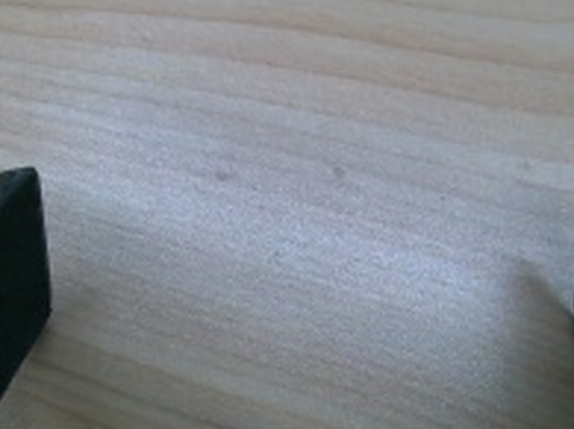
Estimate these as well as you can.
### How far back from the lens is the spot at [22, 127] (cm)? Reply in plain English.
About 11.5cm.

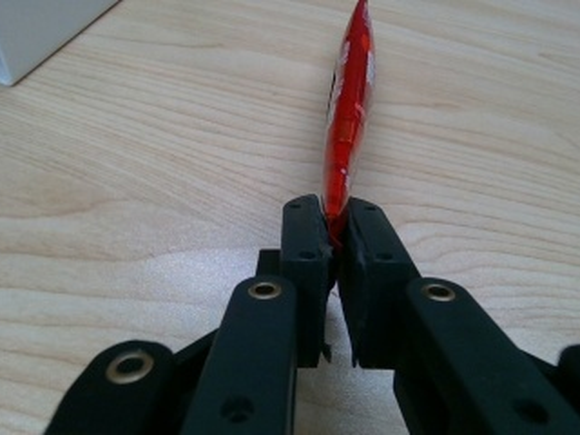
### How far back from the lens is the spot at [20, 383] (cm)? Reply in plain English.
About 10.2cm.

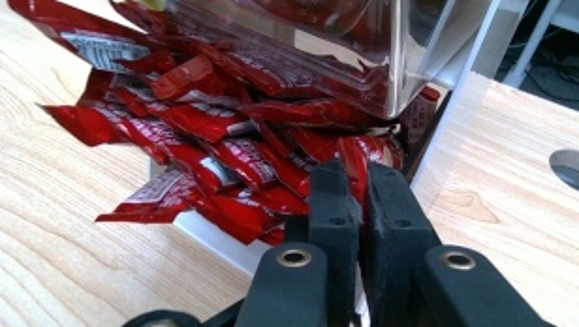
### How far back from the lens is the spot at [234, 286] (cm)? Reply in plain English.
About 21.1cm.

